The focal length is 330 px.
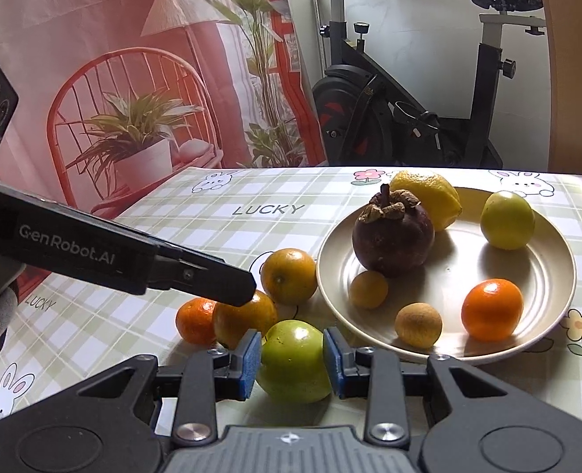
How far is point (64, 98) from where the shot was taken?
52.9 cm

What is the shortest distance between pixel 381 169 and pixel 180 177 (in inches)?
14.98

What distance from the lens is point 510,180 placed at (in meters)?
0.32

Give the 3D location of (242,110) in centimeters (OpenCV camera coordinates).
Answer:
(-13.6, -35.9, 88.5)

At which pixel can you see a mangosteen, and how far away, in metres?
(391,241), 0.209 metres

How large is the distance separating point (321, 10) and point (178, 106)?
3.395ft

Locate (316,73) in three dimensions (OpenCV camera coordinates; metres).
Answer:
(0.111, -0.729, 1.350)

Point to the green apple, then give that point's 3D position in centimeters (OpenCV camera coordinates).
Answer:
(292, 375), at (0.1, 6.0, 13.6)

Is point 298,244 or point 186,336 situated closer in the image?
point 186,336

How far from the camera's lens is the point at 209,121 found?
782mm

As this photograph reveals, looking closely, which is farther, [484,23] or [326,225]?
[484,23]

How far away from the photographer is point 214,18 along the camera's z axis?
728 millimetres

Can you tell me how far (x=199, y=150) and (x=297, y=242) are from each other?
550 millimetres

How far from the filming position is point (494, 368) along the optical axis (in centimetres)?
15.4

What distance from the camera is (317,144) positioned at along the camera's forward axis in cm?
121.9

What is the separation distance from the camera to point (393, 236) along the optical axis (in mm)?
208

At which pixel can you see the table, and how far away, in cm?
(247, 228), 36.5 cm

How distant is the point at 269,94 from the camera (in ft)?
3.26

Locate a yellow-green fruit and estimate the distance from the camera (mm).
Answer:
(506,220), 207 mm

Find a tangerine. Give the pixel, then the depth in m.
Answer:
(195, 319), 0.220 m

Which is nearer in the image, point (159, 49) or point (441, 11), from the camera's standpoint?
point (159, 49)

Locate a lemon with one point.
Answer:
(425, 197)

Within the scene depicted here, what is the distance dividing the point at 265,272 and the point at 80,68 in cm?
65.2
